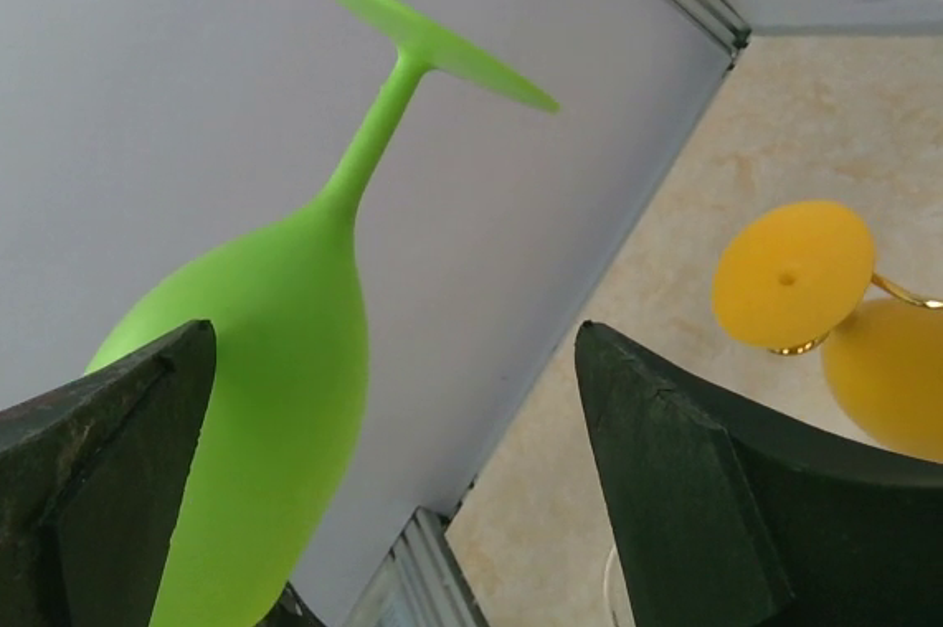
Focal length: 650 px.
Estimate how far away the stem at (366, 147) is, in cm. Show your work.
Physical size ≈ 4.6 cm
Opposite edges: (336, 208), (413, 55)
Size in the image = √((413 − 336)² + (208 − 55)²) = 171 px
Distance = focal length × physical size ÷ size in the image = 650 × 4.6 ÷ 171 = 17.5 cm
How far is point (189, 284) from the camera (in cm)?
16.7
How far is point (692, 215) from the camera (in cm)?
69.2
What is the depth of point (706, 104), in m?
0.78
